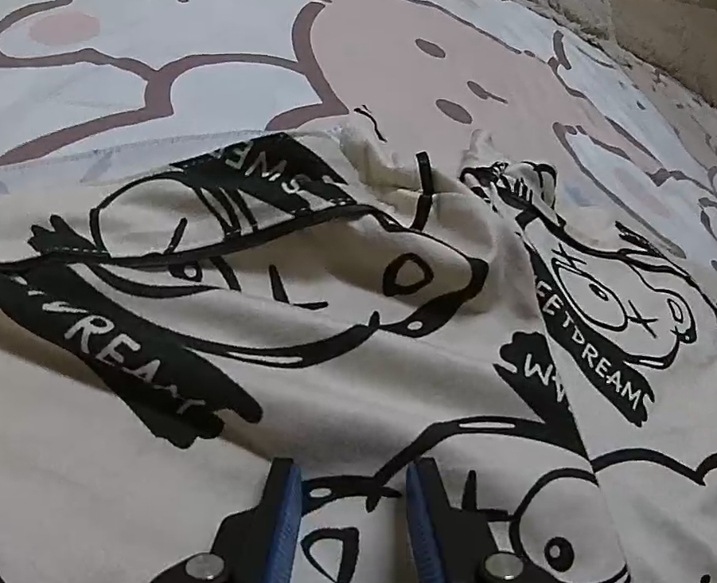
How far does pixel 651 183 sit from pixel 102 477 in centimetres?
43.3

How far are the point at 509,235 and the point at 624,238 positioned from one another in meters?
0.12

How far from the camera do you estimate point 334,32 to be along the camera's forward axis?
0.939 feet

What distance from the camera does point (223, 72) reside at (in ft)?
0.71

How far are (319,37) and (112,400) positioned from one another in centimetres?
25.3

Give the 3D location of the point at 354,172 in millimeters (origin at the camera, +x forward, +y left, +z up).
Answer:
(182, 1, 45)

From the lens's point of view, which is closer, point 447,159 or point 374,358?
point 374,358

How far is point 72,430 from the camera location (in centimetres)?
9.9

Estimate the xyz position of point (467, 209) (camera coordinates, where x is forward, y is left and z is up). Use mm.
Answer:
(170, -39, 30)

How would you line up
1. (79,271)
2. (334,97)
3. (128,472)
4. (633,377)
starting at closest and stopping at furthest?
(128,472) < (79,271) < (633,377) < (334,97)

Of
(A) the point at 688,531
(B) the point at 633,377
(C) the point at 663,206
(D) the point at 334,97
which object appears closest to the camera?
(A) the point at 688,531

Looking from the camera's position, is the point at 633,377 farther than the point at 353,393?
Yes

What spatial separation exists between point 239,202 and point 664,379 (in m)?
0.19

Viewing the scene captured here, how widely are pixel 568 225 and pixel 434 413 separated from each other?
0.15m

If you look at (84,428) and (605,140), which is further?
(605,140)

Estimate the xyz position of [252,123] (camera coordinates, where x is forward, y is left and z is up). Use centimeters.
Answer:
(19.7, 4.5, 7.3)

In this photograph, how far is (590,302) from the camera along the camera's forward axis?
195 millimetres

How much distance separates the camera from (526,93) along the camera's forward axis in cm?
35.0

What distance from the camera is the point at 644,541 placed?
0.14 metres

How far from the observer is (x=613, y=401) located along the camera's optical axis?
0.17 meters

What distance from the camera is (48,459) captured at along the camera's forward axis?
0.09 metres

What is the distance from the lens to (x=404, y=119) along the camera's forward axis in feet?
0.80

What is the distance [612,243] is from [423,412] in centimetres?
17.2
